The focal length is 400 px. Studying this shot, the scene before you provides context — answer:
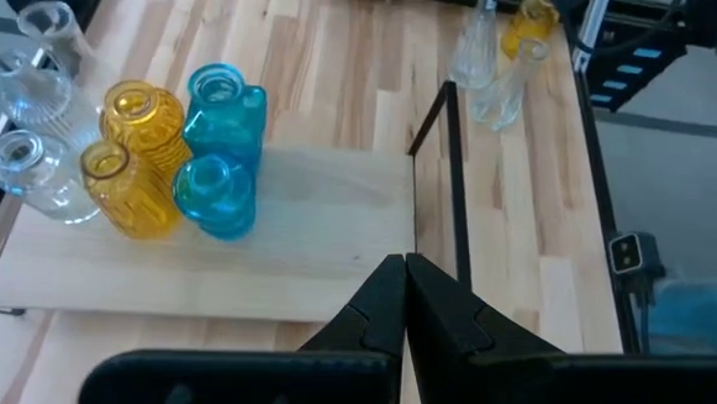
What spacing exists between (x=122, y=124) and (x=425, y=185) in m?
0.340

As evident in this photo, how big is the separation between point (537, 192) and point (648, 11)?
0.459 meters

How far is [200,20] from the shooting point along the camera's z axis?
588 mm

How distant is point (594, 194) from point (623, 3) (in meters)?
0.400

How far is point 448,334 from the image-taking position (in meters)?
0.065

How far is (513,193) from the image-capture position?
0.530 metres

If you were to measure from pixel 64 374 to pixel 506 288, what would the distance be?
474 mm

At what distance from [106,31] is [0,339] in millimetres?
403

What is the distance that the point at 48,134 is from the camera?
354 mm

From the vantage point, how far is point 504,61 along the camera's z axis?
626 mm

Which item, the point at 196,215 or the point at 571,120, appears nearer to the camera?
the point at 196,215

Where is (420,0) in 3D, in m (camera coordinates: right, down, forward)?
(0.103, -0.335, 0.662)

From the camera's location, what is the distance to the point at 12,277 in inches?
14.88

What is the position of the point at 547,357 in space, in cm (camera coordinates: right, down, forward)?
(1.8, 1.5, 3.7)

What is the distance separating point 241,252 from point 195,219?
0.243 feet

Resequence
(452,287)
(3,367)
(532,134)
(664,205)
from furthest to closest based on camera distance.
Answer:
(664,205), (532,134), (3,367), (452,287)

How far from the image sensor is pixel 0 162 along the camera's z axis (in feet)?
1.060

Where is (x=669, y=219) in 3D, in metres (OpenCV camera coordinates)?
(1.295, 0.072, 1.606)

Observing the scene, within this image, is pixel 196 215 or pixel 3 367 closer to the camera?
pixel 196 215

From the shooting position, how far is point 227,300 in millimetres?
393

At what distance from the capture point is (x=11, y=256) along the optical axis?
0.385m

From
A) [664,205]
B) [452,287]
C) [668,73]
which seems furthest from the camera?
[668,73]

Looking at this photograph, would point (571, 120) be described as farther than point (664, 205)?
No
